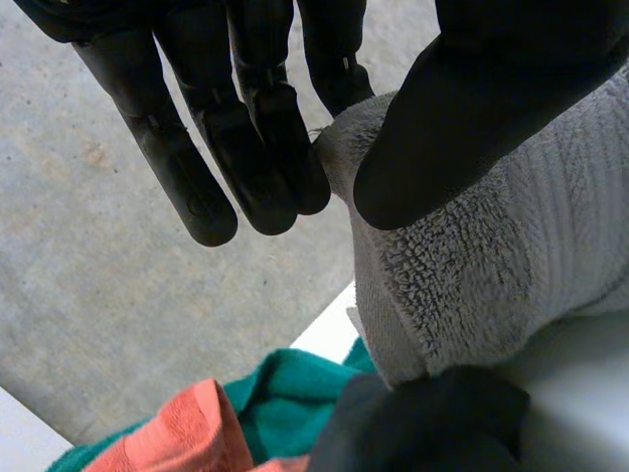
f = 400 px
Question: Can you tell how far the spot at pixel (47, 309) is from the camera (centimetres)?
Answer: 56.7 cm.

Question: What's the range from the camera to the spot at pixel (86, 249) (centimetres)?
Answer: 57.5 cm.

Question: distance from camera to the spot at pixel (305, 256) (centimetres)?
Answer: 63.5 cm.

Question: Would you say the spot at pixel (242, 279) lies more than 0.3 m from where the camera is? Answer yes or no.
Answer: Yes.

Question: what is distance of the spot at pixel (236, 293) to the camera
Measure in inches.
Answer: 24.2 in.

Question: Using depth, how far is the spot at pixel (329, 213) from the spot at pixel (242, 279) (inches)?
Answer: 6.8 in.

